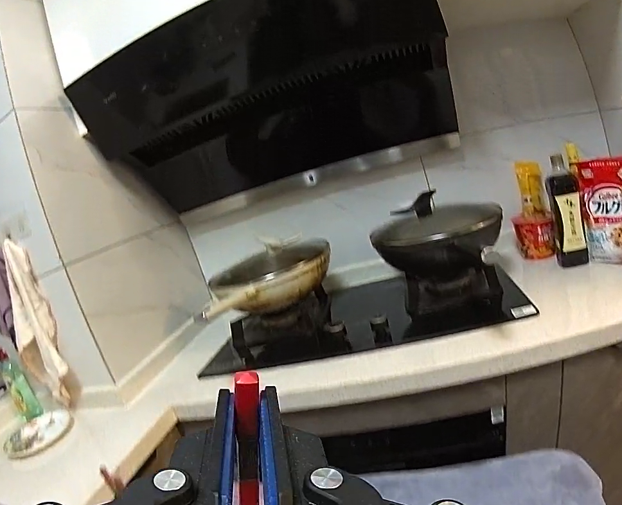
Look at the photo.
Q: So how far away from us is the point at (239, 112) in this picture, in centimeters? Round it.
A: 99 cm
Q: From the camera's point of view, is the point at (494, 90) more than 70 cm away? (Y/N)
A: Y
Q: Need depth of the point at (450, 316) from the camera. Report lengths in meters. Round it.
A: 0.81 m
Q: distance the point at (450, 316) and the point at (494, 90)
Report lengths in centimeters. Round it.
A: 72 cm
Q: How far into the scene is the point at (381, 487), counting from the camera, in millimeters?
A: 480 mm
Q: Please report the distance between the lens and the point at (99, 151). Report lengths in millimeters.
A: 970 mm
